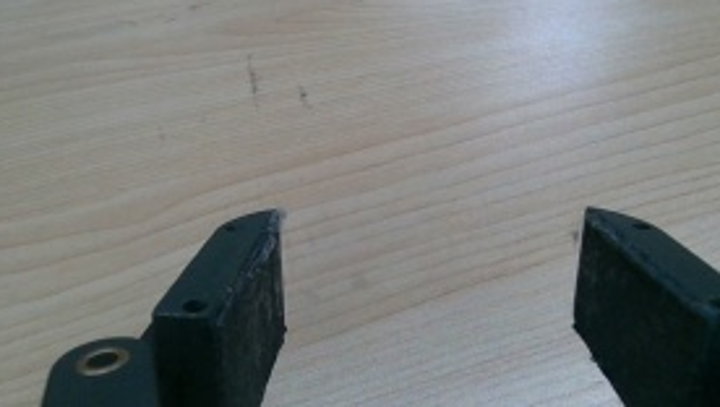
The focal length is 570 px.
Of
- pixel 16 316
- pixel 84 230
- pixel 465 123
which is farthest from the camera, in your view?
pixel 465 123

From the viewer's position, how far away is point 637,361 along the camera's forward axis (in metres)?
0.085

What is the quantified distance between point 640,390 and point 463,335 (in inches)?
3.74

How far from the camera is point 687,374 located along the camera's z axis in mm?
72

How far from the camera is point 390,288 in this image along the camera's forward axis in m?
0.191

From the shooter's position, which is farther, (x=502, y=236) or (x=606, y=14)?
(x=606, y=14)

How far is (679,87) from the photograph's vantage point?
244 mm

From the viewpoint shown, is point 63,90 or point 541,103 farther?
point 63,90

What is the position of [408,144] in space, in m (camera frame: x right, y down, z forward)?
(0.020, -0.024, 0.233)

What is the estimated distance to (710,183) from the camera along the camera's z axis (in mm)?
209

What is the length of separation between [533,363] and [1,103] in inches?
10.25

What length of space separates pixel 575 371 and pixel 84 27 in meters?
0.289

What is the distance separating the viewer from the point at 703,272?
7.7 centimetres

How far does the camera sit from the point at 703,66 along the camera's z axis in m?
0.252

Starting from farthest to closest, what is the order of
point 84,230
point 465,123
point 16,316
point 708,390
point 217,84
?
point 217,84 > point 465,123 > point 84,230 > point 16,316 > point 708,390

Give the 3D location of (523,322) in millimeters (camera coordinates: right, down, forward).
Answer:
(52, 38, 179)

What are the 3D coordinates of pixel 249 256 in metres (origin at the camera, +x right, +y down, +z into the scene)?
(-0.017, 0.008, 0.087)

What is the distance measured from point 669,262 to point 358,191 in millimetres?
146

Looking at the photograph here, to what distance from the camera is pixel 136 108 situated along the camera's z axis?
260mm

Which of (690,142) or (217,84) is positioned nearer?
(690,142)

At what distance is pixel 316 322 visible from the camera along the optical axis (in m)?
0.185

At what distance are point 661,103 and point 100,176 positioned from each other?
0.237 metres

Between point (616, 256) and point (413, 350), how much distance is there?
97 millimetres
